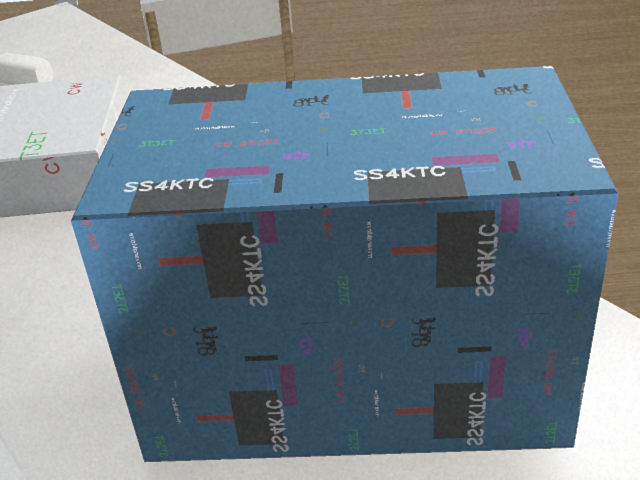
[request] If I'm looking through this camera, how far away is the spot at pixel <373, 464>? I need it in millimeters.
[reply] 223 mm
[request] Could you estimate how far the box near <350, 264> is from the camera? I need it in millimeters.
[reply] 185 mm
[request] how far away is the spot at pixel <635, 162> from the camera in this shot
I need it in millimeters.
[reply] 2976 mm
[request] Estimate the distance between the camera and the spot at pixel <419, 67>. I need it in millimeters.
[reply] 3769 mm
